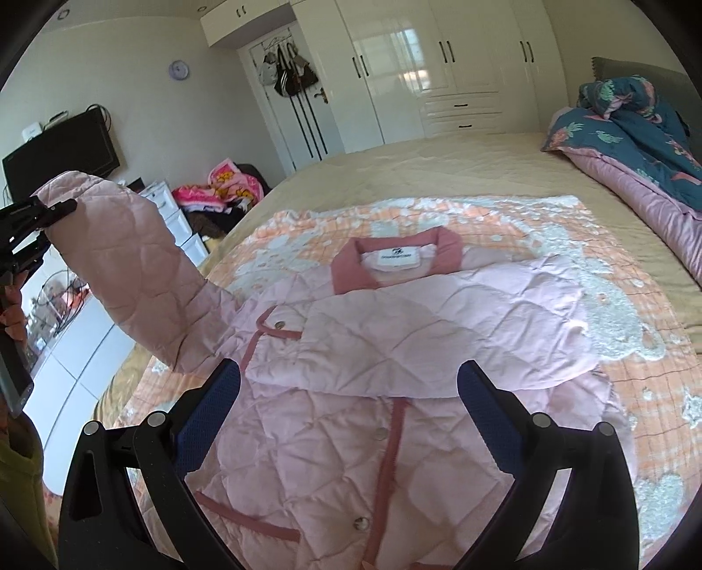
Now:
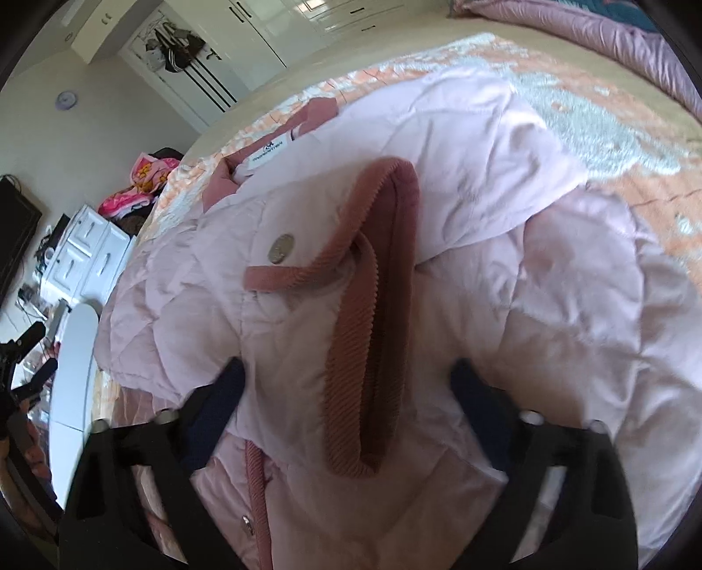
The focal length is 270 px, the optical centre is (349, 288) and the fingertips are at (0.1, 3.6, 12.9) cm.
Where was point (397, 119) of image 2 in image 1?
[512, 300]
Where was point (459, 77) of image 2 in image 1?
[552, 275]
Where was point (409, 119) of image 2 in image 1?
[519, 304]
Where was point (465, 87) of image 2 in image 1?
[555, 292]
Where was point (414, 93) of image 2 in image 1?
[525, 280]
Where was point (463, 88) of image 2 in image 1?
[553, 292]
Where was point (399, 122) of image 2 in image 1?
[513, 303]
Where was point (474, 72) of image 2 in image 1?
[561, 273]
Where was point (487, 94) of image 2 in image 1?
[564, 302]
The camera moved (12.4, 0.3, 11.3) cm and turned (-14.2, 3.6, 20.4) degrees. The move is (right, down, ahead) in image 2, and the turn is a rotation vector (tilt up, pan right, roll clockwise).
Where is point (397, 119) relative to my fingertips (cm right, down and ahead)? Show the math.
Same point in image 1: (512, 300)
Lens distortion: too large to triangulate
Depth ≈ 16.6 cm
Right of the camera ≈ 3.5 cm
Down from the camera ≈ -12.3 cm
From the fingertips = (right, down, depth) - fingertips = (3.5, -12.3, 16.6) - (0.1, 3.6, 12.9) = (3.4, -15.9, 3.7) cm
Would the fingertips close on that exact spot? no
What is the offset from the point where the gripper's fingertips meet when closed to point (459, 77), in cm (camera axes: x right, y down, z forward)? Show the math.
Same point in image 1: (552, 275)
Lens distortion: too large to triangulate
Depth ≈ 15.8 cm
Right of the camera ≈ 9.1 cm
Down from the camera ≈ -17.4 cm
From the fingertips = (right, down, depth) - fingertips = (9.1, -17.4, 15.8) - (0.1, 3.6, 12.9) = (9.0, -21.0, 2.9) cm
Would the fingertips close on that exact spot? no
